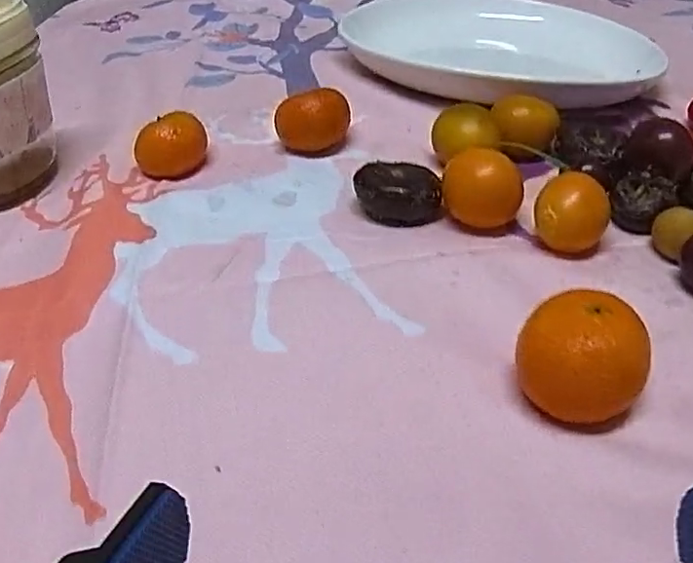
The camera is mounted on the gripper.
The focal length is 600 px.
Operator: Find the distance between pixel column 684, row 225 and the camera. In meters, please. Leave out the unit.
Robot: 0.238
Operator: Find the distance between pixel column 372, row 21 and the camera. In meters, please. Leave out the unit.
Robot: 0.478
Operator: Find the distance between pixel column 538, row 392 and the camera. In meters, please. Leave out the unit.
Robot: 0.179
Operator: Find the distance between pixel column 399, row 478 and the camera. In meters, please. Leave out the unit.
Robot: 0.173
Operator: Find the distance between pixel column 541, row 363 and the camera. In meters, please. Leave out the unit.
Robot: 0.176
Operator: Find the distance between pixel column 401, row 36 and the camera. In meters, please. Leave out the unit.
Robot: 0.486
